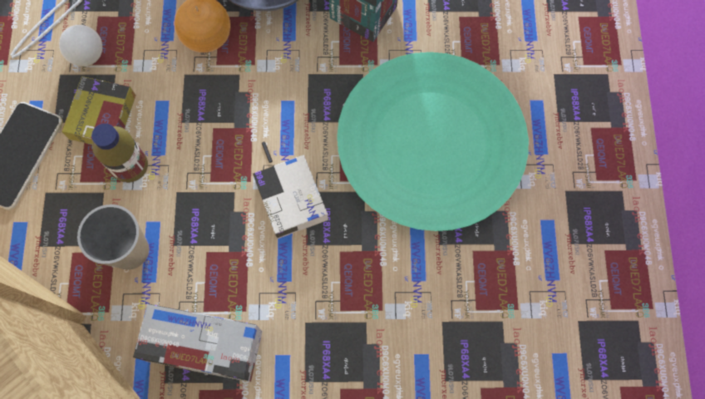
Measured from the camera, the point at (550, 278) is 94.8 cm away.
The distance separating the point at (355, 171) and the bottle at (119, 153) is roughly 30.5 cm.
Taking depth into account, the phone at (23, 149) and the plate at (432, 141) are 56.2 cm apart.
